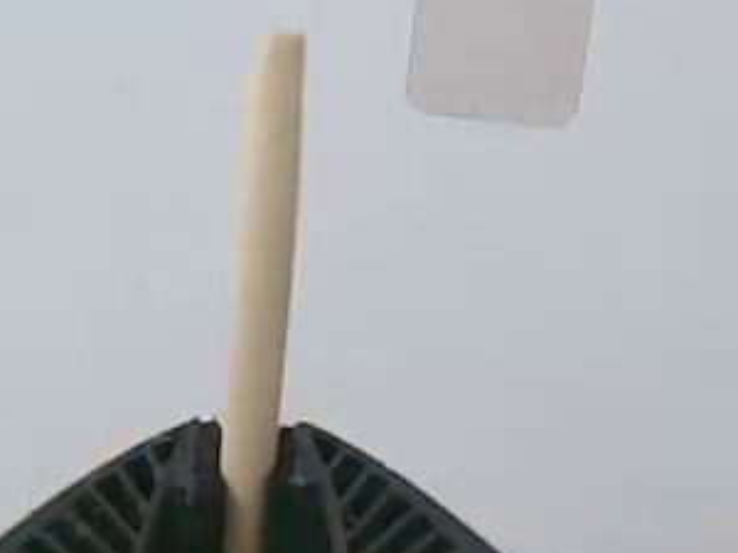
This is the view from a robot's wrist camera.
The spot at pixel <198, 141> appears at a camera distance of 0.36 m.
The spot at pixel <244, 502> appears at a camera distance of 0.13 m.
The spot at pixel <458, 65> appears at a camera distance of 0.35 m.
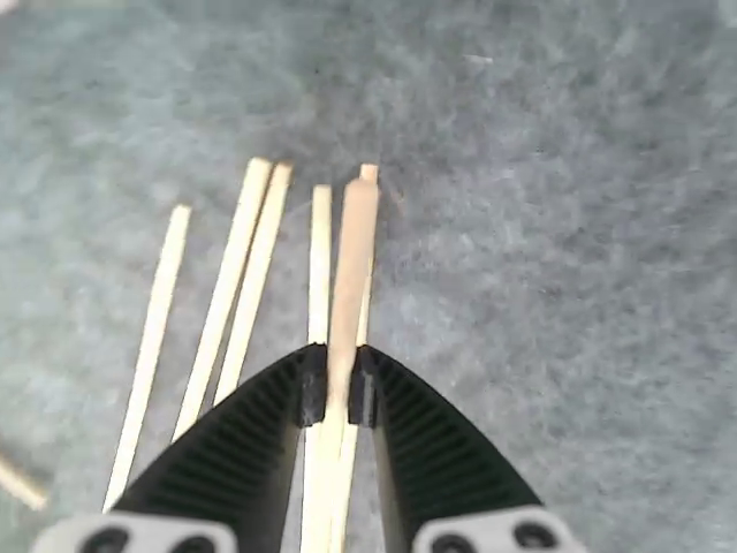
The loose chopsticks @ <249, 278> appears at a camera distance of 0.17 m.
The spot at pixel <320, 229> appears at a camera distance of 0.16 m.
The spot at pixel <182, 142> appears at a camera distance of 0.15 m.
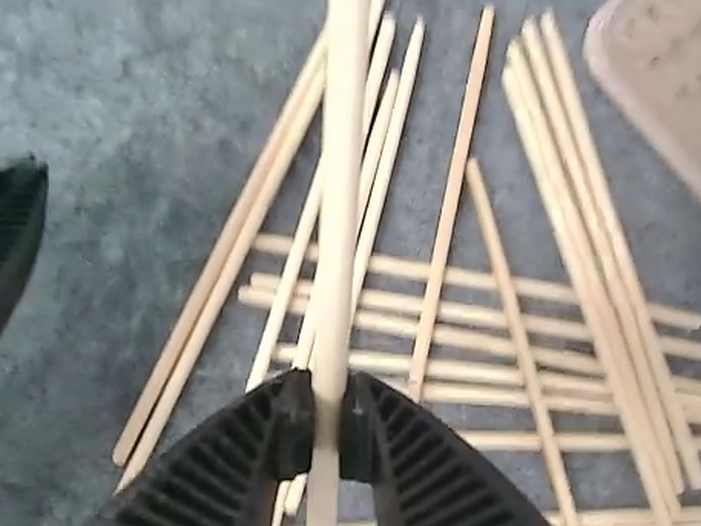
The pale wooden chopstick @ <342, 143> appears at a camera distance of 0.12 m.
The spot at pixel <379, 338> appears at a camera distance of 0.28 m.
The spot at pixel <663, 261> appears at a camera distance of 0.29 m.
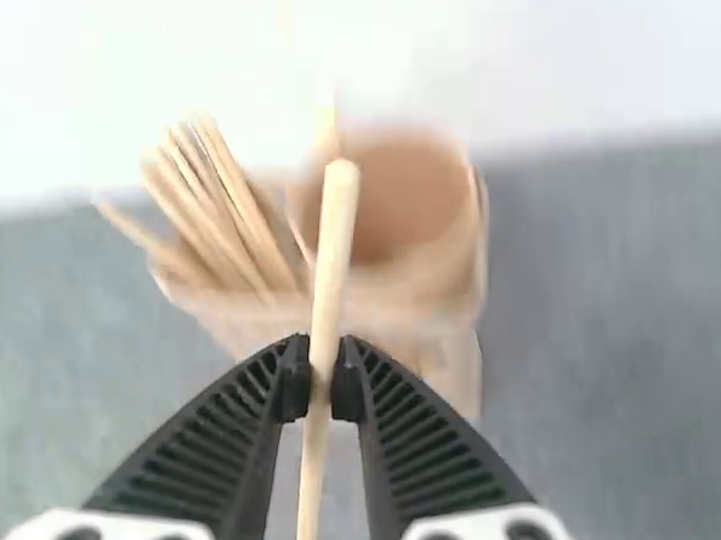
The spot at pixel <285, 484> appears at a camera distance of 0.36 m.
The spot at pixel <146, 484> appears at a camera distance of 0.08 m.
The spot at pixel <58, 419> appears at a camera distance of 0.42 m.
